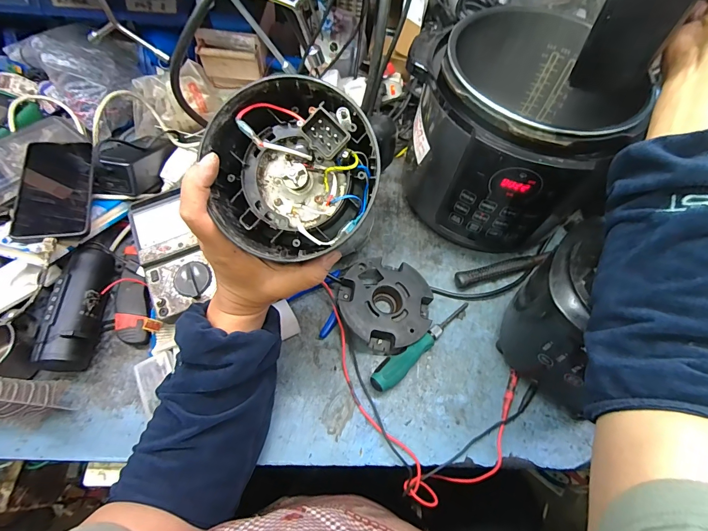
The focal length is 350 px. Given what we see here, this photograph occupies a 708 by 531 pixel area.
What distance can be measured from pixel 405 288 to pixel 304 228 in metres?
0.238

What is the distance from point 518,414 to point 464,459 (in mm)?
91

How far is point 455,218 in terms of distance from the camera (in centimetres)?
48.1

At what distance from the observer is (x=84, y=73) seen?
0.571 metres

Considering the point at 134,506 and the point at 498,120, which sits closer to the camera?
the point at 134,506

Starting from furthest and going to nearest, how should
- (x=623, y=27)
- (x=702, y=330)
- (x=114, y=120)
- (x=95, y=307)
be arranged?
(x=114, y=120) → (x=95, y=307) → (x=623, y=27) → (x=702, y=330)

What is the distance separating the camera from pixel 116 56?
0.616 m

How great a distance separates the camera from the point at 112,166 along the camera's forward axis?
47.5 cm

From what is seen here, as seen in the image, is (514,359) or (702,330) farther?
(514,359)

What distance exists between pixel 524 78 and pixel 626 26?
304 mm

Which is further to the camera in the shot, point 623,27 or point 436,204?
point 436,204

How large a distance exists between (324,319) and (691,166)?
0.396 meters

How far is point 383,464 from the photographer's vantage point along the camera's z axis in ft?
1.334

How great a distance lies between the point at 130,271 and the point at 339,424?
0.348 meters

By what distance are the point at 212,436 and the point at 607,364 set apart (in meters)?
0.341

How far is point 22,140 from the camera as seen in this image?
498 mm

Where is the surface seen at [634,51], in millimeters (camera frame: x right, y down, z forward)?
(218, -166, 271)

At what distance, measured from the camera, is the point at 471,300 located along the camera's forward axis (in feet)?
1.692

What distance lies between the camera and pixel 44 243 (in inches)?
16.30

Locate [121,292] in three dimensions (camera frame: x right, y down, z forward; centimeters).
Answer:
(-31.3, 3.7, 47.1)

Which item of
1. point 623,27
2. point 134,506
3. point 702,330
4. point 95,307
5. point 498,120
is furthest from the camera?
point 95,307

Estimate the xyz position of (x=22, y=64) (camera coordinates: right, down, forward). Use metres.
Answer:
(-0.570, -0.346, 0.601)

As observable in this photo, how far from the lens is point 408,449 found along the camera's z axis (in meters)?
0.415
